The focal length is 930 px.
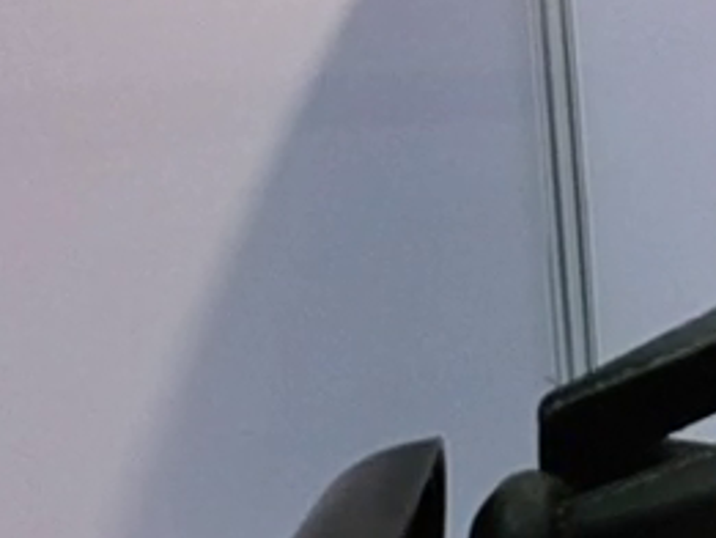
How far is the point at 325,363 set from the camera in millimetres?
729

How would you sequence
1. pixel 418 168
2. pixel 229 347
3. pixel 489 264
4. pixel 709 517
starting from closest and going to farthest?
1. pixel 709 517
2. pixel 229 347
3. pixel 418 168
4. pixel 489 264

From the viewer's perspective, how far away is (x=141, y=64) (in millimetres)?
611

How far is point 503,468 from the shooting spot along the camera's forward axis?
0.890m

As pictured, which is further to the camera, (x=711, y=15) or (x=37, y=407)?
(x=711, y=15)

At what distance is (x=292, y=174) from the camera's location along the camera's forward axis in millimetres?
702

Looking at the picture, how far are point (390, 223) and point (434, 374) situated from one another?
142 millimetres

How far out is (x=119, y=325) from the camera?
1.986ft

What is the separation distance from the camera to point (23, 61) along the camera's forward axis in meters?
0.552

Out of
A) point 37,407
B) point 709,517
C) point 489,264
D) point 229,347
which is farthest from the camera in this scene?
point 489,264

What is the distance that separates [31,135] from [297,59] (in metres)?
0.224

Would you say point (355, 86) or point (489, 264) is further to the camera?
point (489, 264)

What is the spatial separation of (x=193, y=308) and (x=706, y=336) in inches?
22.31

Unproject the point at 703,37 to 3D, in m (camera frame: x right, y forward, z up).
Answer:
(0.310, 0.801, 0.219)

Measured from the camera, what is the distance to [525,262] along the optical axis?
90.6 centimetres

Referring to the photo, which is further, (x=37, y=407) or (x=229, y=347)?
(x=229, y=347)

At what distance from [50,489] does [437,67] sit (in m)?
0.478

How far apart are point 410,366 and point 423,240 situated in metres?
0.109

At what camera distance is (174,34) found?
0.627m

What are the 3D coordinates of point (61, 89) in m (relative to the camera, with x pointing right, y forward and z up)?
(-0.190, 0.571, 0.115)

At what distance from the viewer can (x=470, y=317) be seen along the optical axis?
2.785 ft

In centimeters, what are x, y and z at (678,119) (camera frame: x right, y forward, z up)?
(29.6, 83.2, 14.4)

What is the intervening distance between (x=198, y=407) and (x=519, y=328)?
1.231 feet
